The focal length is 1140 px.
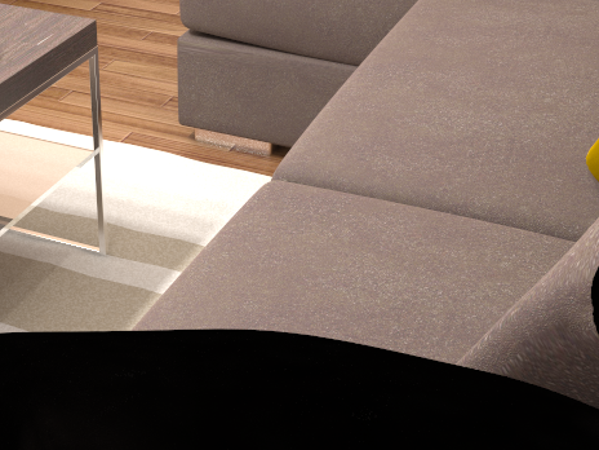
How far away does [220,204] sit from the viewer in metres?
2.75

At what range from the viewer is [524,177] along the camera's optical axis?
1.74 meters

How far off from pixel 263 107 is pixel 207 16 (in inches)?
10.6

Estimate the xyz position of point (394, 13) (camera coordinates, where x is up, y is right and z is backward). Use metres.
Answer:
(0.48, 0.21, -2.64)

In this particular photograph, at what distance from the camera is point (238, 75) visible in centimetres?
287

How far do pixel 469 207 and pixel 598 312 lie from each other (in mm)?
540

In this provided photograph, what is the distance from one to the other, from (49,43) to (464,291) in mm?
1056

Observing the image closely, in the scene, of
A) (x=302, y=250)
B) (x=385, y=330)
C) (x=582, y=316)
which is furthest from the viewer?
(x=302, y=250)

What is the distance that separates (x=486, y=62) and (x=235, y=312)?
2.87 feet

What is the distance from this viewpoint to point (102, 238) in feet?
8.23

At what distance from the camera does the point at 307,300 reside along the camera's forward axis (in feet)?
4.69

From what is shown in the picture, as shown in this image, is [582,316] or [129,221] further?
[129,221]

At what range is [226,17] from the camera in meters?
2.80

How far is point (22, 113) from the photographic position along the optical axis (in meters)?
3.16

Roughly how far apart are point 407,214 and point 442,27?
2.38 ft

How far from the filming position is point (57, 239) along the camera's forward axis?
8.42ft

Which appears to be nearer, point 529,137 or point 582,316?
point 582,316

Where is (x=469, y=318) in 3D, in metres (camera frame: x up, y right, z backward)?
(-0.11, 0.20, -1.40)

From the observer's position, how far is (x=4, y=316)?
2.32 meters

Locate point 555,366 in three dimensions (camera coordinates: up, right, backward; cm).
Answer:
(-11, 20, -94)

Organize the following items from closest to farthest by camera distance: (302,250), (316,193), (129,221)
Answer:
(302,250), (316,193), (129,221)

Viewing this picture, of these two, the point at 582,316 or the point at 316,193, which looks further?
the point at 316,193

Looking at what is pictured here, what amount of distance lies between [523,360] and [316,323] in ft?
1.49
